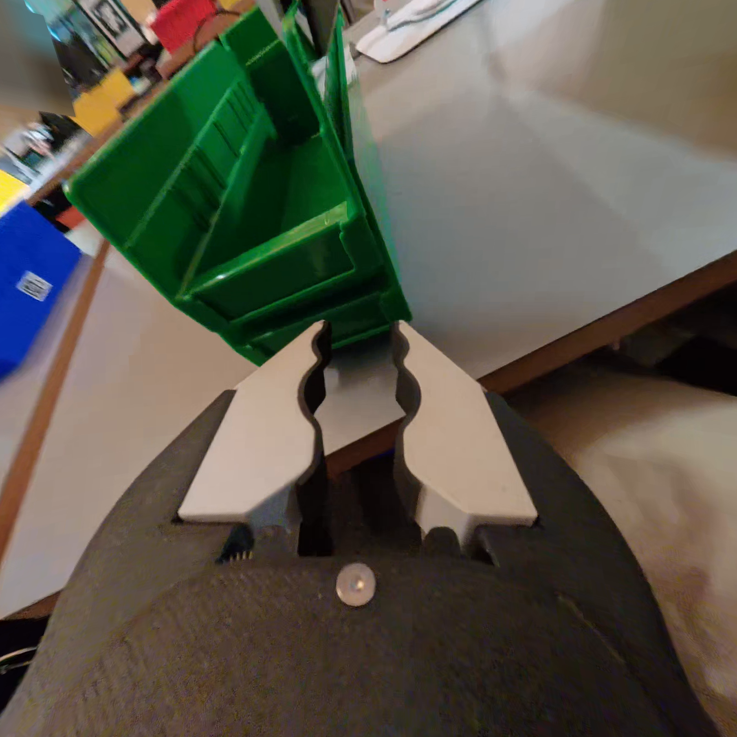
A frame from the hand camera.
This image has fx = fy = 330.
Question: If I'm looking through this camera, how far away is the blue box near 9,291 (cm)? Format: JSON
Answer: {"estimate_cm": 45.7}

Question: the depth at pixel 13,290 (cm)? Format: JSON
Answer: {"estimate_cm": 46.2}

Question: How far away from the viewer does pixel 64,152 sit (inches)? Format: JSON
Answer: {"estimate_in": 61.7}

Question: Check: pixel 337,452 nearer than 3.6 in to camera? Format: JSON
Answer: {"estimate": false}

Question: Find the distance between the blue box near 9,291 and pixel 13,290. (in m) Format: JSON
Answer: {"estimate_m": 0.006}

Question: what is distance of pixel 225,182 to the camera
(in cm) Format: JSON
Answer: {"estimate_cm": 21.5}

